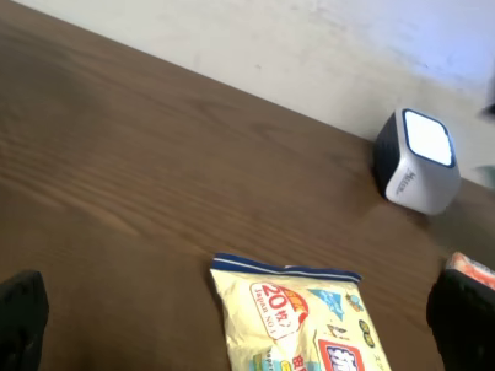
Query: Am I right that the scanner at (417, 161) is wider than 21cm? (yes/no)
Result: No.
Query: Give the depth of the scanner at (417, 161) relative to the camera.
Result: 48.1cm or so.
